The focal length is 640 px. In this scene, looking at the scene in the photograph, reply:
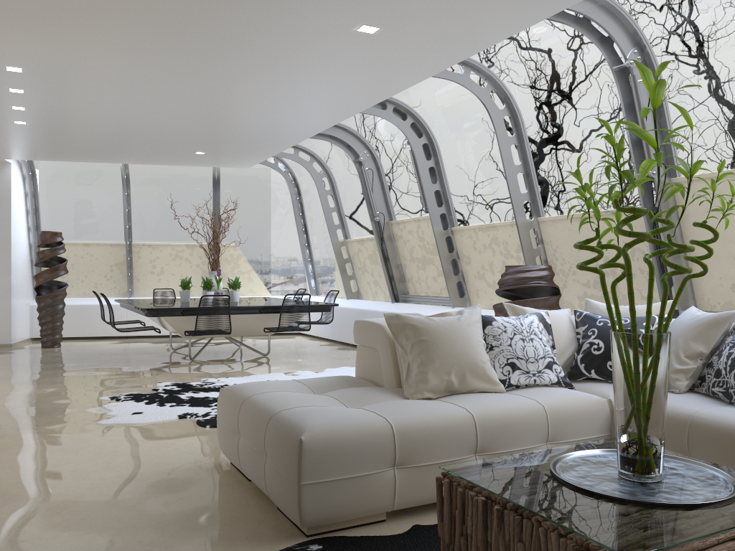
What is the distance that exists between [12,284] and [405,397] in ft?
28.8

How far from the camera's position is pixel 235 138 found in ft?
27.0

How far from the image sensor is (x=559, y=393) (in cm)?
352

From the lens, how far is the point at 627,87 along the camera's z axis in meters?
5.07

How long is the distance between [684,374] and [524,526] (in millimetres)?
2006

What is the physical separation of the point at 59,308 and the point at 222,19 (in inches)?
279

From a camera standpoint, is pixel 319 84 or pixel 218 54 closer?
pixel 218 54

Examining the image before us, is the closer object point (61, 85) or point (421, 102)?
point (61, 85)

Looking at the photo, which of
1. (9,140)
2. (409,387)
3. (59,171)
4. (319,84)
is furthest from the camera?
(59,171)

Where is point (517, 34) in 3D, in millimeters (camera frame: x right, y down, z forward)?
(1311, -2100, 5551)

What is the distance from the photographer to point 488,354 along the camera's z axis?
3735 millimetres

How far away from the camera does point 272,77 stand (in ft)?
18.6

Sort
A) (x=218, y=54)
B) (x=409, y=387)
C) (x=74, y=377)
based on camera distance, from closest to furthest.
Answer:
(x=409, y=387) → (x=218, y=54) → (x=74, y=377)

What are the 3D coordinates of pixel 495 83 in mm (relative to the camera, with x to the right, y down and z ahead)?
(1284, -1924, 6379)

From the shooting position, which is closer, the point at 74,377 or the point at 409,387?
the point at 409,387

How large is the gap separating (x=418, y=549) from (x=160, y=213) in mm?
10045

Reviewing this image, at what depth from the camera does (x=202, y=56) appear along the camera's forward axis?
5121 mm

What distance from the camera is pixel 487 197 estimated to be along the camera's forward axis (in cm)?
730

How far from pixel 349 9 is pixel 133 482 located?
10.5ft

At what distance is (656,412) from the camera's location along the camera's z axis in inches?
86.3

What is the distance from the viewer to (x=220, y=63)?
5297mm

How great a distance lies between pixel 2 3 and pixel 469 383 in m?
3.81

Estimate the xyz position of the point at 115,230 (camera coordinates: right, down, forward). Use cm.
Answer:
(-455, -81, 1147)
